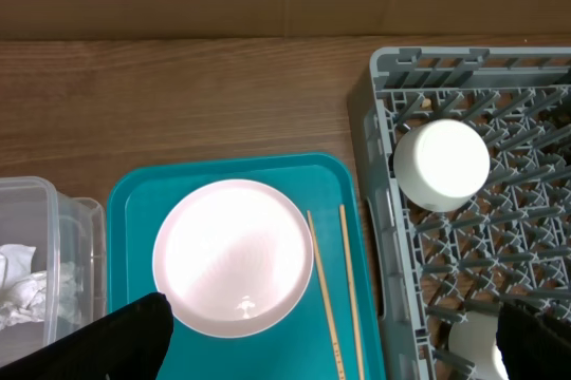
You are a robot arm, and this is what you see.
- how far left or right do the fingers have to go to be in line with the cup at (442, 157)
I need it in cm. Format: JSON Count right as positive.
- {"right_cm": 12.3}
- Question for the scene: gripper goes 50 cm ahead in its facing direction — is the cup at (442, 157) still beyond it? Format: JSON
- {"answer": false}
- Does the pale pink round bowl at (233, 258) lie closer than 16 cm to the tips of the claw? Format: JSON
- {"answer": false}
